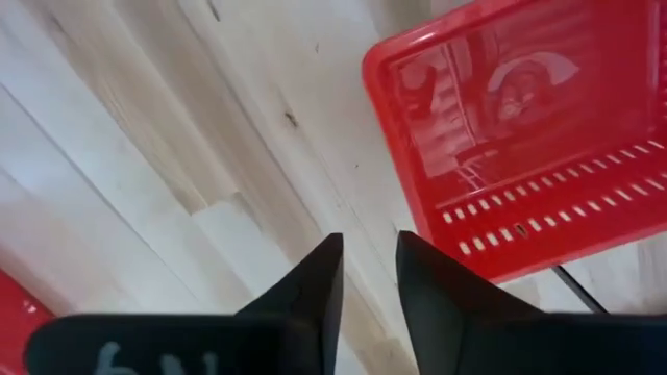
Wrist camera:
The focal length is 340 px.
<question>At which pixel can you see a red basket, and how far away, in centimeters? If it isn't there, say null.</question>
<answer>column 522, row 135, 21.3 cm</answer>
